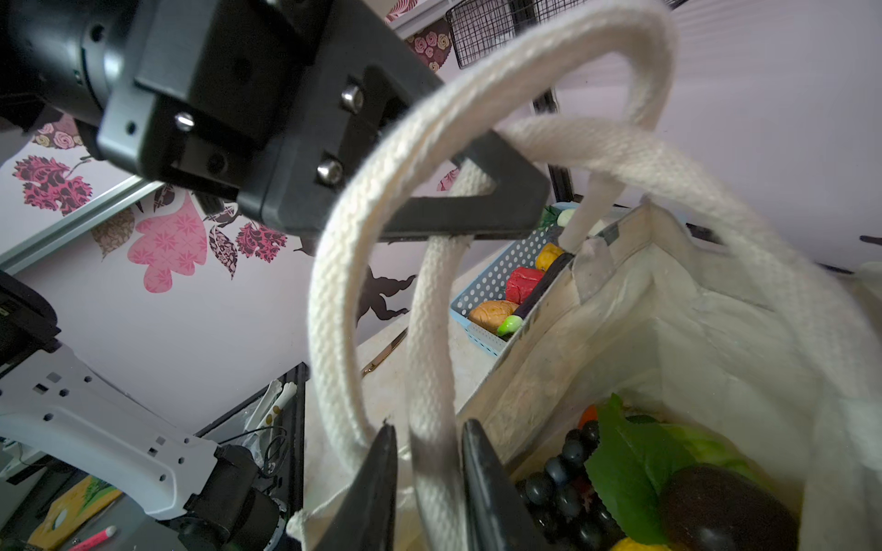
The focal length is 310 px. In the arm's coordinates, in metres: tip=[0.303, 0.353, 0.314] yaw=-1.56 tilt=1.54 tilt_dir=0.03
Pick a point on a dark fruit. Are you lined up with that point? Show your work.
Dark fruit: pixel (718, 511)
Going straight down, the gripper lands at: (425, 438)
Gap right in the picture ≈ 0.106 m
Gap up in the picture ≈ 0.026 m (measured in the arm's xy plane; from this camera angle, the point appears below the landing spot)
Picture right, in the arm's axes = (cos(yaw), sin(yaw)) = (cos(-1.56), sin(-1.56)) = (0.011, -1.000)
Picture up, in the arm's axes = (-sin(yaw), cos(yaw)) = (1.000, 0.011)
Move = gap right × picture right + gap up × picture up = 0.106 × (0.011, -1.000) + 0.026 × (1.000, 0.011) = (0.027, -0.106) m
New position = tip + move = (0.303, 0.353) + (0.027, -0.106) = (0.330, 0.247) m
Distance to move = √(0.027² + (-0.106)²) = 0.109 m
Lined up (within 0.02 m)? 0.109 ≥ 0.02, so no
